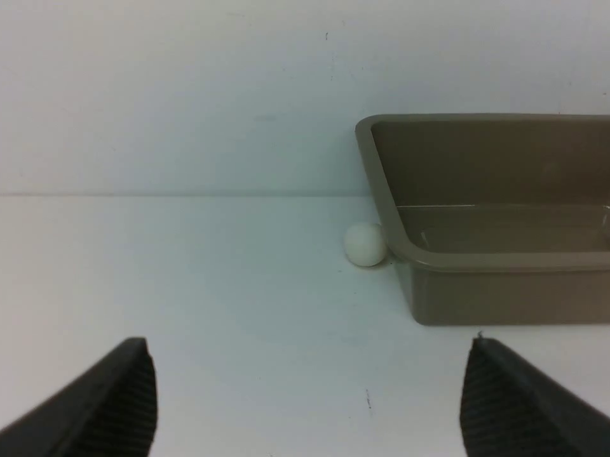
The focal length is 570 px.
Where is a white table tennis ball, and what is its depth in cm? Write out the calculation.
Pixel: (365, 248)
Edge pixels: (358, 223), (370, 265)
Size in the image = sqrt((370 - 358)**2 + (265 - 223)**2) = 44 px
Actual size ~ 3.9 cm
Distance = focal length * actual size / size in the image = 570 * 3.9 / 44 = 50.5 cm
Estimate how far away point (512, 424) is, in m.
0.097
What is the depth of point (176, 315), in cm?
45.6
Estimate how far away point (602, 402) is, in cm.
40.2
